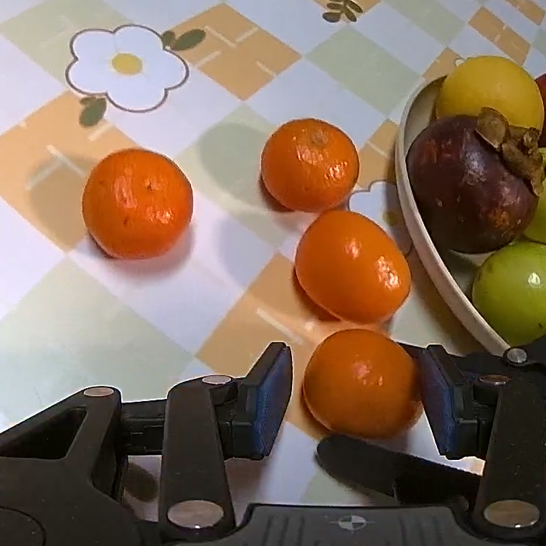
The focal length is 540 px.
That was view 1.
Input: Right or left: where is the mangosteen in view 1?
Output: right
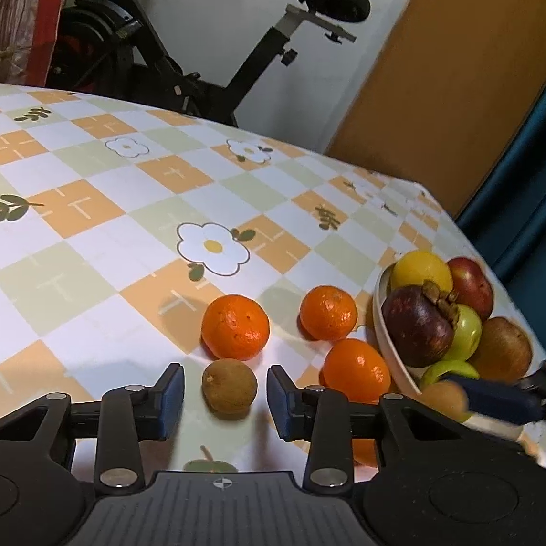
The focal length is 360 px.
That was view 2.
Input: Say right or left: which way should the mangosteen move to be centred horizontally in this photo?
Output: left
